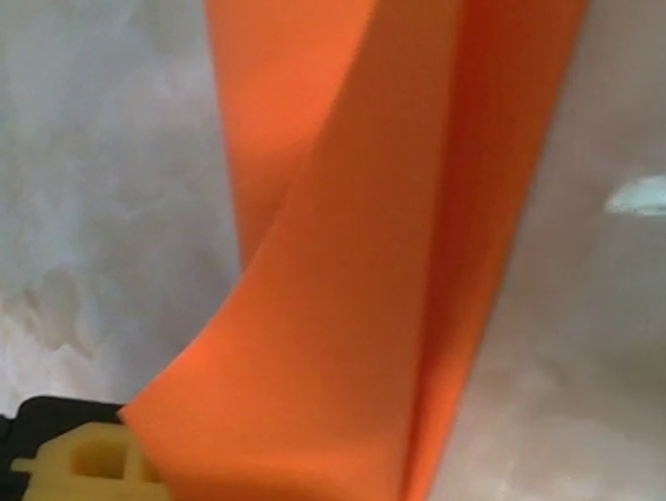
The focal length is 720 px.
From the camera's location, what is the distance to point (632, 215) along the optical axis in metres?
0.098

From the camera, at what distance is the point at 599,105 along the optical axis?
3.93 inches

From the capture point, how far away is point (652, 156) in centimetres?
9.6

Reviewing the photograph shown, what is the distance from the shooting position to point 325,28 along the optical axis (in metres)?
0.123

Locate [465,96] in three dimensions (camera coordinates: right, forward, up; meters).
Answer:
(0.019, 0.109, 0.022)

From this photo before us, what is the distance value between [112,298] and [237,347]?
10.9 cm

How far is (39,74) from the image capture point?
0.205 metres

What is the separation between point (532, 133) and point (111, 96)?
115mm

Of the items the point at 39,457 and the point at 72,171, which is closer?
the point at 39,457

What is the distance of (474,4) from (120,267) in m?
0.119

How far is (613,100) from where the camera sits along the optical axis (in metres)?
0.098

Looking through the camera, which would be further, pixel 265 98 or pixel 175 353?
pixel 175 353

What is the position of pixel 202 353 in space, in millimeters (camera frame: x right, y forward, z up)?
(-18, 96, -14)

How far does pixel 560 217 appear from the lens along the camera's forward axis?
0.345 feet

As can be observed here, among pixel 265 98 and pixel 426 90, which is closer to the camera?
pixel 426 90

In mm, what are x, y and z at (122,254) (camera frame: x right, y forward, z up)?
(-56, 187, -1)

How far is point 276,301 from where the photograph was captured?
0.306ft

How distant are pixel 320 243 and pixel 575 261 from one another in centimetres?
3.8

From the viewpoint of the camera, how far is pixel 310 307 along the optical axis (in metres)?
0.094

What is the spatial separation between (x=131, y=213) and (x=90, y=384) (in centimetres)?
6.2

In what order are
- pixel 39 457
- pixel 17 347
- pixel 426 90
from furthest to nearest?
1. pixel 17 347
2. pixel 39 457
3. pixel 426 90

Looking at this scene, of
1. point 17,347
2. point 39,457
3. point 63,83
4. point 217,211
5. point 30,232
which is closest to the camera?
point 39,457

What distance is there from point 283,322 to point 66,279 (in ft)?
0.453
